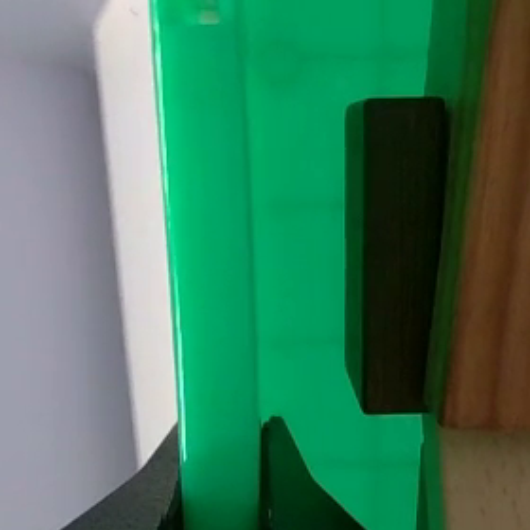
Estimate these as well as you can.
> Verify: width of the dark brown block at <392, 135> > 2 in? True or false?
False.
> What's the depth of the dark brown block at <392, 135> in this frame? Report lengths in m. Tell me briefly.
The dark brown block at <392, 135> appears at a camera distance of 0.121 m.
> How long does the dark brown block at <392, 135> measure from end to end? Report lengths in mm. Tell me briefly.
The real-world length of the dark brown block at <392, 135> comes to approximately 53 mm.
